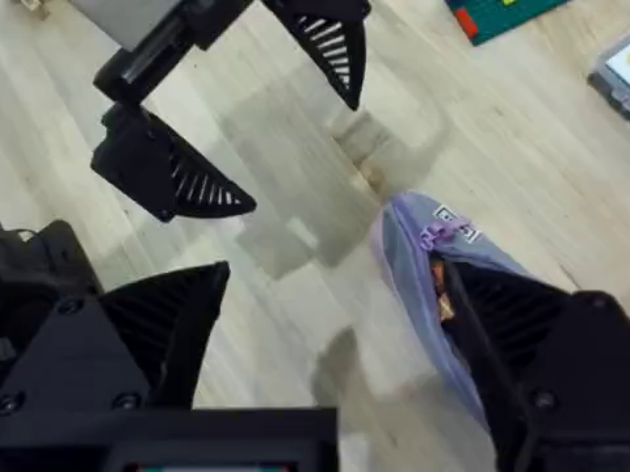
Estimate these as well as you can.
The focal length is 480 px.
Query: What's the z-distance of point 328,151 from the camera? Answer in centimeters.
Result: 49.5 centimeters
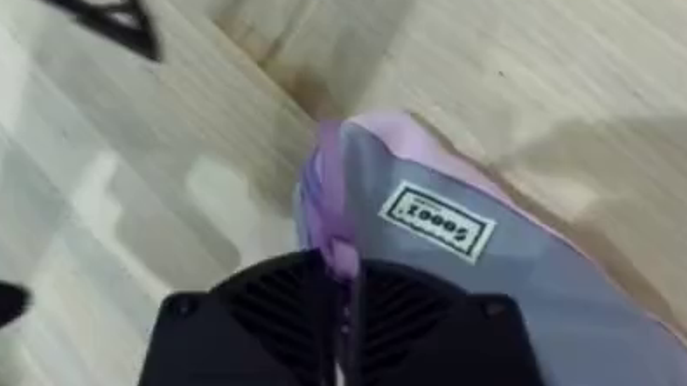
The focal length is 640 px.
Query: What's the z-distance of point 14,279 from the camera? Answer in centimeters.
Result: 38.5 centimeters
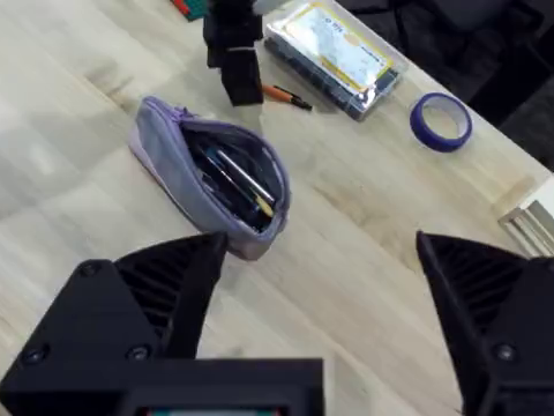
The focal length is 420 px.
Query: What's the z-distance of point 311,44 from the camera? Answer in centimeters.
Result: 62.0 centimeters
